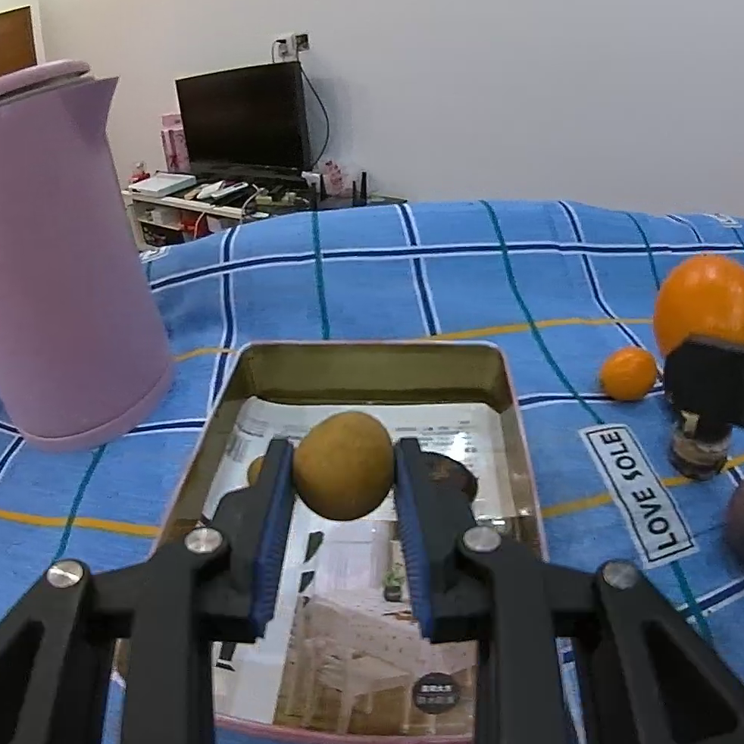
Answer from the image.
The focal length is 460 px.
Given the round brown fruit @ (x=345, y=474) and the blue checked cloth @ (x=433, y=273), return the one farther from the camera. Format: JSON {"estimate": "blue checked cloth"}
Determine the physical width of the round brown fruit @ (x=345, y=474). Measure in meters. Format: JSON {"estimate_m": 0.025}
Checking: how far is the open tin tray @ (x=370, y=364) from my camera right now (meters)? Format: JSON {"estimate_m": 0.267}
